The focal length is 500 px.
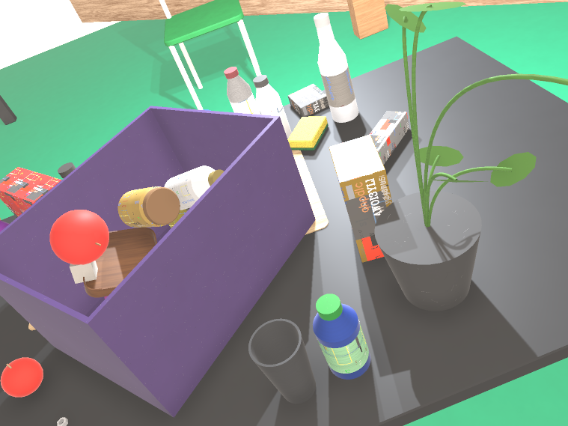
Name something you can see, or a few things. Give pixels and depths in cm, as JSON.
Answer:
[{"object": "box", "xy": [362, 190], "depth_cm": 69.9}, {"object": "jar", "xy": [149, 207], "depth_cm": 77.1}, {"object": "sponge", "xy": [307, 133], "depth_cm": 106.8}, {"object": "cup", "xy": [277, 350], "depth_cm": 64.7}]

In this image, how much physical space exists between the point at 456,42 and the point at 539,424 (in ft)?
3.073

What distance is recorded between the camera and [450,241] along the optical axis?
61.4cm

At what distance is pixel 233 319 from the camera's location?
2.476ft

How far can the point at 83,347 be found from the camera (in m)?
0.684

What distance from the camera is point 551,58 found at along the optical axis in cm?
227.0

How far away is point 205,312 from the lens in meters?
0.700

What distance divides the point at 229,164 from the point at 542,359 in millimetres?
579

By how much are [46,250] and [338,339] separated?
0.502 m

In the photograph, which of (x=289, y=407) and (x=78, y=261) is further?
(x=78, y=261)

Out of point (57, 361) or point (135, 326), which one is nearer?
point (135, 326)

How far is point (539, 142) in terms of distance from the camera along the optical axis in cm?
87.6

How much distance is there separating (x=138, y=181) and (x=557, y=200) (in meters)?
0.712

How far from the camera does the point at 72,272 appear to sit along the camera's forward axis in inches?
29.72

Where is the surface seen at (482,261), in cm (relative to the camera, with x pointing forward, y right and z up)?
(72.6, 28.9, -7.1)

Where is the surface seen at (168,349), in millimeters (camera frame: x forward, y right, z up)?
(654, -151, -178)

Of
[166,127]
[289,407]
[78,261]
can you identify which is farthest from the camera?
[166,127]

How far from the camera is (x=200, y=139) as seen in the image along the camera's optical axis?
0.905 metres
